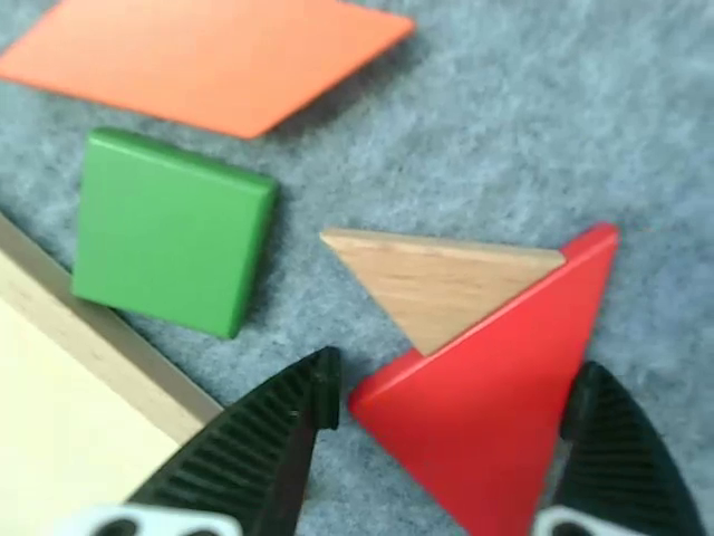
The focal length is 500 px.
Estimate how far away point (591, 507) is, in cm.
7.8
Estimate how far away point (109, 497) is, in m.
0.14
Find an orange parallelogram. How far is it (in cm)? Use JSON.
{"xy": [213, 56], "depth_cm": 8.8}
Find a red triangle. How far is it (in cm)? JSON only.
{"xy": [491, 407], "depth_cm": 11.3}
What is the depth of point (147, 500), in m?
0.08
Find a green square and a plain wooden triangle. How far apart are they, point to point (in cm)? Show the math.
Green square: pixel (167, 231), depth ≈ 10.1 cm
Plain wooden triangle: pixel (441, 279), depth ≈ 10.2 cm
Difference in the image plane ≈ 5.6 cm
Depth difference = 10.2 - 10.1 = 0.1 cm
Total distance = √(difference in the image plane² + depth difference²) = √(5.6² + 0.1²) = 5.6 cm
